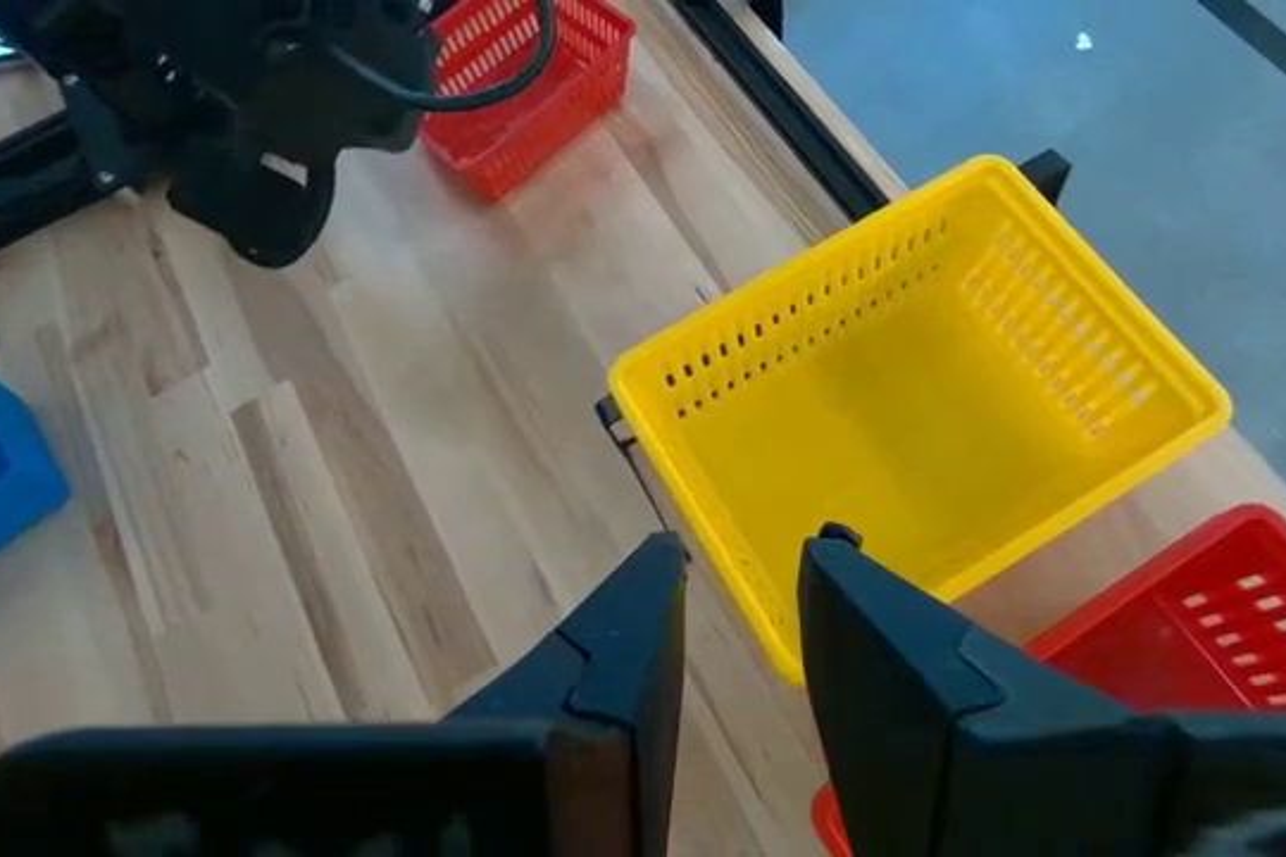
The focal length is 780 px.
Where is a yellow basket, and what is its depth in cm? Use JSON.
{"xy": [934, 389], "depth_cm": 30.4}
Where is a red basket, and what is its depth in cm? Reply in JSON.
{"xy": [496, 141], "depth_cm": 49.5}
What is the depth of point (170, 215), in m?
0.553
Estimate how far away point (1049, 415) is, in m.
0.297
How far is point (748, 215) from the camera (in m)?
0.511
